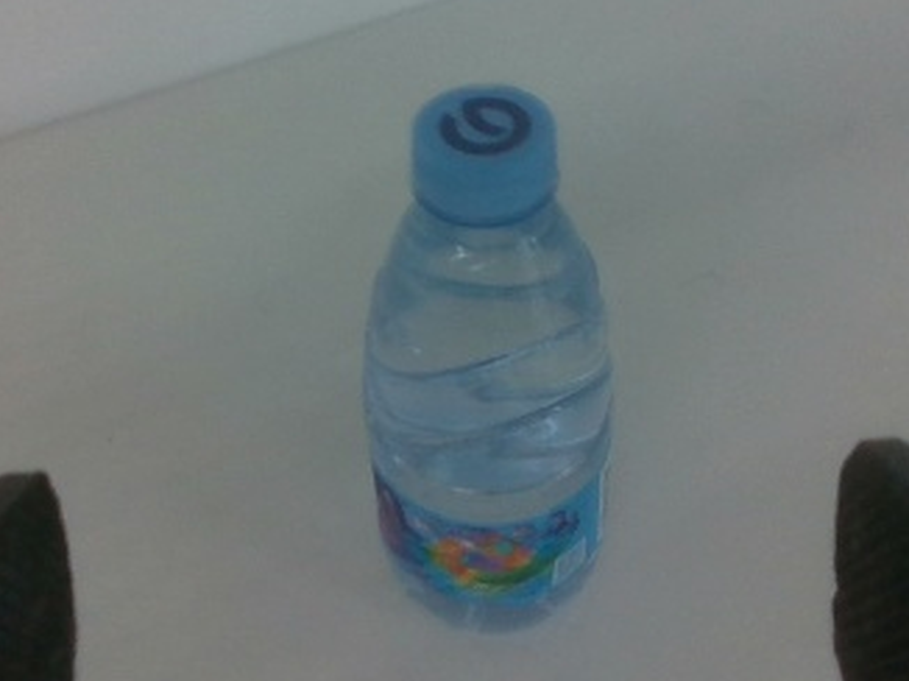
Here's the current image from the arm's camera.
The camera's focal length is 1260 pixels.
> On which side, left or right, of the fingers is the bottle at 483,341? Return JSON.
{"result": "right"}
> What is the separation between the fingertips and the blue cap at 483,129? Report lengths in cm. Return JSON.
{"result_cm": 16.4}
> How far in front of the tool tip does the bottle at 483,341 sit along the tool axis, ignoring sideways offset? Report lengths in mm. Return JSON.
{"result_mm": 168}
